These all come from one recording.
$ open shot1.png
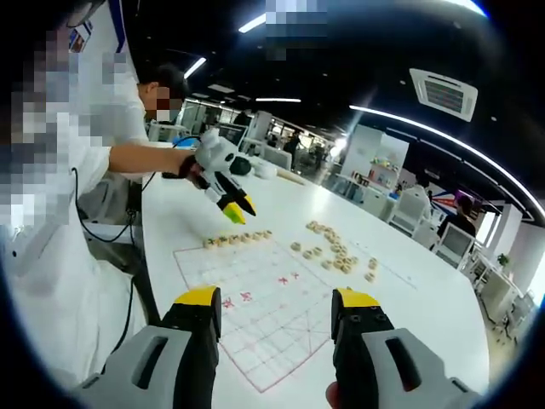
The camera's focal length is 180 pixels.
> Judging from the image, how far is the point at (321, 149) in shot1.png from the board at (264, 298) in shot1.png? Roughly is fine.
The distance is about 4.9 m.
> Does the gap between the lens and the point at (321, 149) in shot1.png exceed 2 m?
Yes.
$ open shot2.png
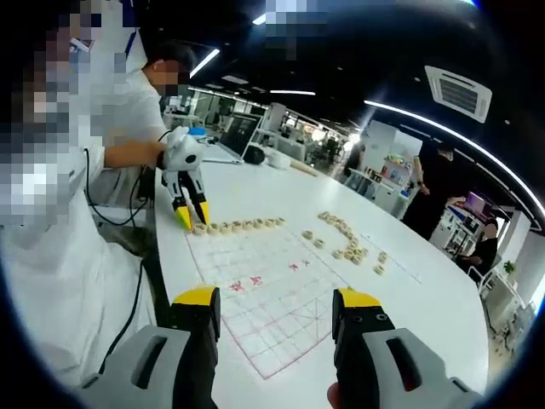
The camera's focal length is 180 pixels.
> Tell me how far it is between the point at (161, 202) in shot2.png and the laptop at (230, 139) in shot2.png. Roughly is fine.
My estimate is 0.7 m.
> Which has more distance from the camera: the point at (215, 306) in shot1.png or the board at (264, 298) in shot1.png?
The board at (264, 298) in shot1.png, by depth.
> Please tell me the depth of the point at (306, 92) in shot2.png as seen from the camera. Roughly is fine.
Depth: 4.2 m.
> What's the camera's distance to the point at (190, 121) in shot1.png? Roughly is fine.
Roughly 4.5 m from the viewpoint.
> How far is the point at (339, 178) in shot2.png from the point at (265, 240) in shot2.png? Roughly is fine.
About 4.4 m apart.
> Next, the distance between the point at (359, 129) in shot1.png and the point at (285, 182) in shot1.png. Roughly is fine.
Approximately 4.2 m.
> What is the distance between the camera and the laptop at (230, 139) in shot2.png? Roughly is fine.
About 0.9 m from the camera.
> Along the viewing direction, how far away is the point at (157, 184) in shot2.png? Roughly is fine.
0.4 m or so.
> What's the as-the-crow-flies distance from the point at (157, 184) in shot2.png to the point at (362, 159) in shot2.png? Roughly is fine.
roughly 4.9 m
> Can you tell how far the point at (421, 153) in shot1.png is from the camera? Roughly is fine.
The camera is 3.7 m from the point at (421, 153) in shot1.png.
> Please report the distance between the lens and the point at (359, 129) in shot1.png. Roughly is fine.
It's roughly 4.1 m from the lens.
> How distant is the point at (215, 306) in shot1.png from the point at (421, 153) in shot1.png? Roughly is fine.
About 5.8 m.
